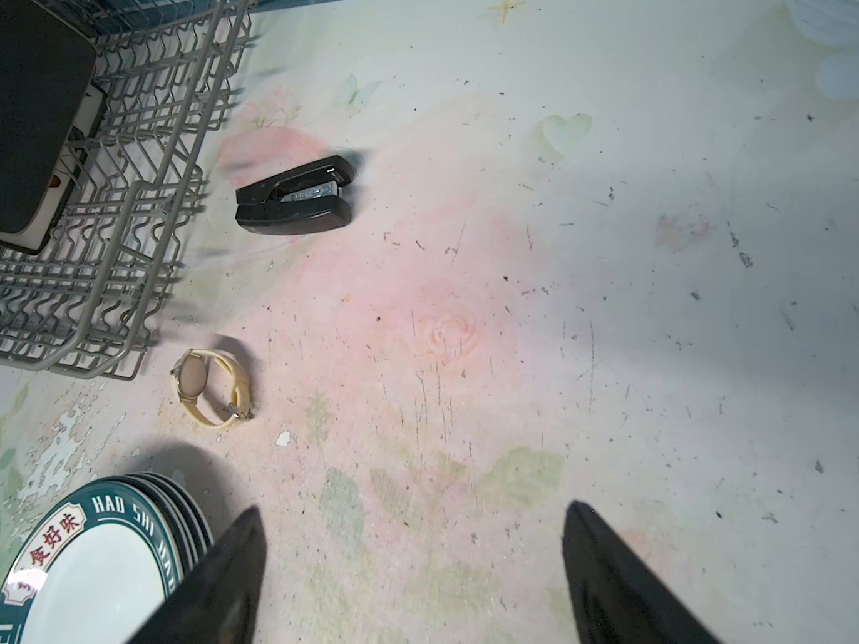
Find the true width of the black stapler at pixel (287, 204).
Options: 101 millimetres | 51 millimetres
=> 51 millimetres
Let me know the length of the black stapler at pixel (287, 204).
Options: 93 millimetres | 56 millimetres
=> 93 millimetres
Depth to the black stapler at pixel (287, 204), please.
Options: 618 millimetres | 190 millimetres | 342 millimetres | 105 millimetres
=> 342 millimetres
In three-dimensional space, how far apart are the black stapler at pixel (287, 204) and the plate at pixel (95, 572)?
Options: 295 millimetres | 475 millimetres
=> 295 millimetres
